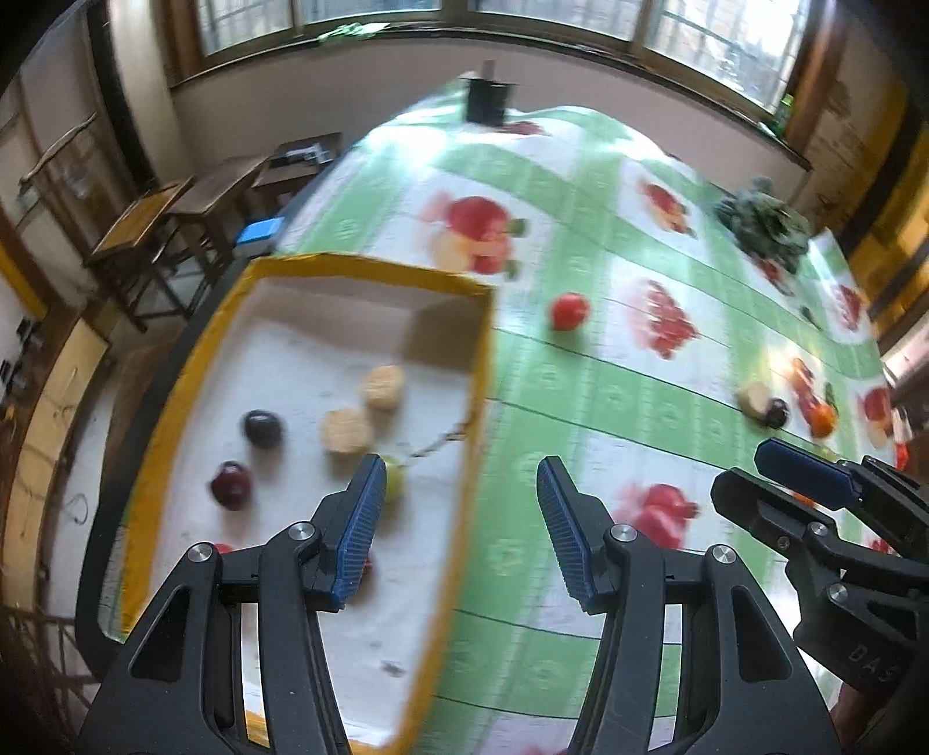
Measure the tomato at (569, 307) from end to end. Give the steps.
Real size: about 2.9 cm
Endpoints: (569, 292), (569, 331)
Size in the image = 331 - 292 = 39 px
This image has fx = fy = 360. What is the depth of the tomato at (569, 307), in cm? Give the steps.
Distance = focal length * real size / size in the image = 360 * 2.9 / 39 = 26.8 cm
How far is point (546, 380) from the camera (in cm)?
25.0
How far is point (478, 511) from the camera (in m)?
0.204
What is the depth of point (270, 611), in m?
0.050
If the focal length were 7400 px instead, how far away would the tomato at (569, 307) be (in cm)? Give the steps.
Distance = focal length * real size / size in the image = 7400 * 2.9 / 39 = 550.3 cm
